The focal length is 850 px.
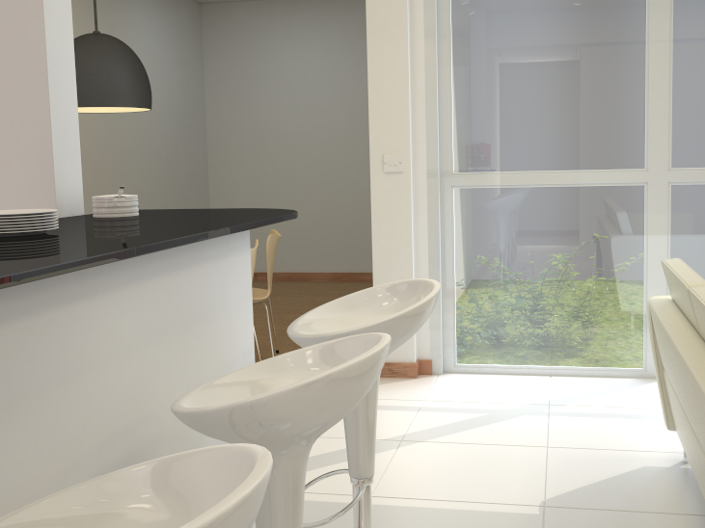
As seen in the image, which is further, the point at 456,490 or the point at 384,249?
the point at 384,249

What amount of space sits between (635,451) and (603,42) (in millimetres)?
2441

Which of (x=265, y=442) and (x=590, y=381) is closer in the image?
(x=265, y=442)

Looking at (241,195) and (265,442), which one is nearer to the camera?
(265,442)

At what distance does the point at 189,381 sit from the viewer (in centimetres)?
217

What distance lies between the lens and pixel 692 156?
16.2 feet

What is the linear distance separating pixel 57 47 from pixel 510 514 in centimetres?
232

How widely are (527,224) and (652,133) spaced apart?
35.8 inches

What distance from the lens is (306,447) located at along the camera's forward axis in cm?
170

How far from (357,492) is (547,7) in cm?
357

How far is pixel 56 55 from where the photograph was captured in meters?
2.69

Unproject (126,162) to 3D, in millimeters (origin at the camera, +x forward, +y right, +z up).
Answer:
(8155, -2132, 964)

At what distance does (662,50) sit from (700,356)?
2.87 meters

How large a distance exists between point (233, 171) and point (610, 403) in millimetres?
6229

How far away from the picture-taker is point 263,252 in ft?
32.7

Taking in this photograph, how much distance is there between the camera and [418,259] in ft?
17.6

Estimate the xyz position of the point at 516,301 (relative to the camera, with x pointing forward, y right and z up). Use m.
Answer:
(5.31, 1.03, -0.23)

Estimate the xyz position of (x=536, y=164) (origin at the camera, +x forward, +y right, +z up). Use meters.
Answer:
(5.17, 1.13, 0.61)

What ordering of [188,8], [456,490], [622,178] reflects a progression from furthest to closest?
1. [188,8]
2. [622,178]
3. [456,490]

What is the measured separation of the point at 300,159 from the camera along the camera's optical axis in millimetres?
9722

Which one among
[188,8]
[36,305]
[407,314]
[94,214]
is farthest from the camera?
[188,8]

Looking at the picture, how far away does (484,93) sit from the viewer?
519cm

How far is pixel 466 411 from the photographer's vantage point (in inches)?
181
